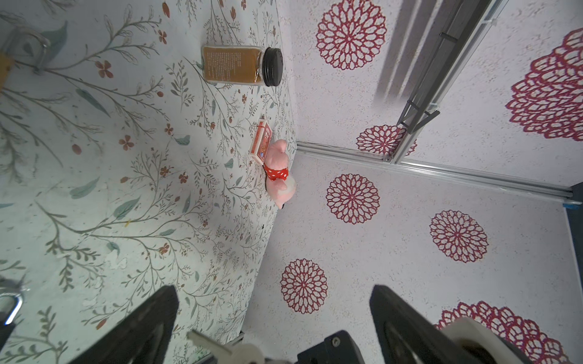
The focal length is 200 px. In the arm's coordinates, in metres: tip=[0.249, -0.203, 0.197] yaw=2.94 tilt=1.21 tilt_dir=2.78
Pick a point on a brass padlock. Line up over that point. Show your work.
Brass padlock: pixel (45, 44)
Going straight down, the gripper lands at: (27, 197)
Offset right in the image ≈ 0.057 m
Offset up in the image ≈ 0.086 m
Image right, in the arm's axes = (cos(yaw), sin(yaw)) = (cos(2.94), sin(2.94)) = (-0.980, 0.200)
Image up, in the arm's axes = (-sin(yaw), cos(yaw)) = (-0.200, -0.980)
Move = offset right × image right + offset up × image up = 0.057 × (-0.980, 0.200) + 0.086 × (-0.200, -0.980) = (-0.073, -0.073) m
Goal = tip + move = (0.249, -0.203) + (-0.073, -0.073) = (0.176, -0.276) m
Distance to move = √((-0.073)² + (-0.073)²) = 0.103 m
Lined up before the move (within 0.02 m)? 0.103 ≥ 0.02, so no
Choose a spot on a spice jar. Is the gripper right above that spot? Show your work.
Spice jar: pixel (243, 65)
Going straight down, the gripper lands at: (27, 197)
Offset right in the image ≈ 0.216 m
Offset up in the image ≈ 0.060 m
Image right, in the arm's axes = (cos(yaw), sin(yaw)) = (cos(2.94), sin(2.94)) = (-0.980, 0.200)
Image up, in the arm's axes = (-sin(yaw), cos(yaw)) = (-0.200, -0.980)
Move = offset right × image right + offset up × image up = 0.216 × (-0.980, 0.200) + 0.060 × (-0.200, -0.980) = (-0.224, -0.016) m
Goal = tip + move = (0.249, -0.203) + (-0.224, -0.016) = (0.025, -0.219) m
Distance to move = √((-0.224)² + (-0.016)²) = 0.225 m
Lined up (within 0.02 m)? 0.225 ≥ 0.02, so no
